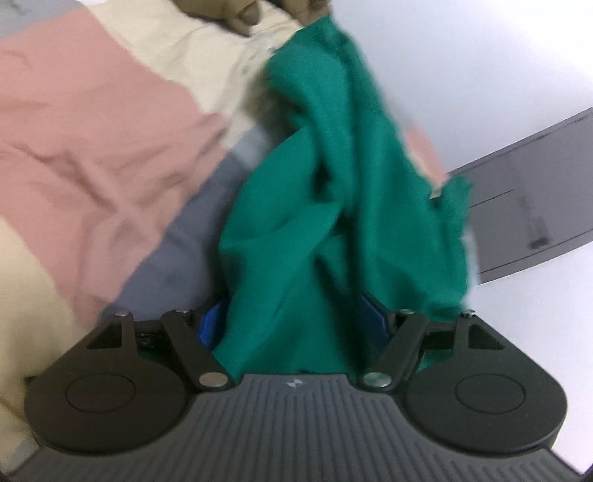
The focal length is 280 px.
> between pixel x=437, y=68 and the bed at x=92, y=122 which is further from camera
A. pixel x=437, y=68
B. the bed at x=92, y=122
A
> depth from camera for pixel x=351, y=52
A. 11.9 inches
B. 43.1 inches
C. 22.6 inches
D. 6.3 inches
A
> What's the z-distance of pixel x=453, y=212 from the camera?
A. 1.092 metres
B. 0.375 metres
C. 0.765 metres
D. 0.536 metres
B
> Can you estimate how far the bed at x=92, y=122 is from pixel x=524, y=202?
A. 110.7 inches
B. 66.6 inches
B
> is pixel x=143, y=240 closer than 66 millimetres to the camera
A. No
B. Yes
A
